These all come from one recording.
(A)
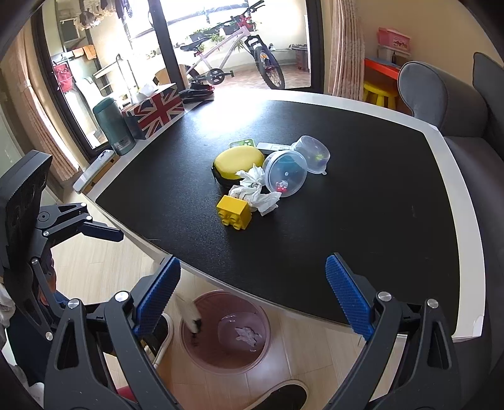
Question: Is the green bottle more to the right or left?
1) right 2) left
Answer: 2) left

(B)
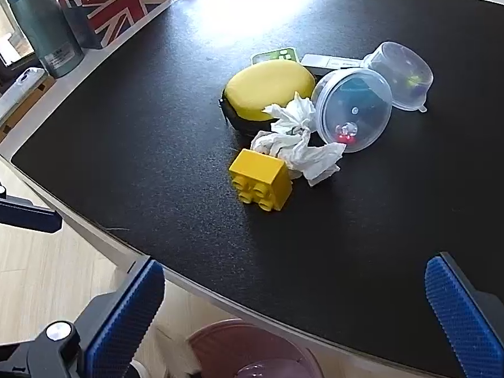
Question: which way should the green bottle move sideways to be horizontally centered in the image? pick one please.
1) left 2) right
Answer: 2) right

